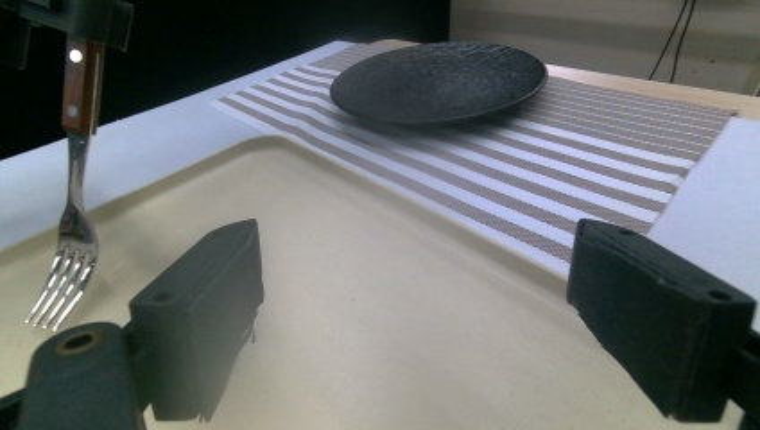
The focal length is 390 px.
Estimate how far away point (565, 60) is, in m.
1.381
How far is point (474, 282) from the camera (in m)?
0.200
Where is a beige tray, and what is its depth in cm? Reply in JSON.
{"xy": [423, 335], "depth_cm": 17.9}
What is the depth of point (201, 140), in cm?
38.3
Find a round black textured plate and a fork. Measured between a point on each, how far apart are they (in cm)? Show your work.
Round black textured plate: at (450, 81), depth ≈ 40.3 cm
Fork: at (74, 258), depth ≈ 22.3 cm
Gap in the image plane ≈ 29.8 cm
Depth gap = 40.3 - 22.3 = 18.0 cm
Distance = √(gap in the image plane² + depth gap²) = √(29.8² + 18.0²) = 34.8 cm
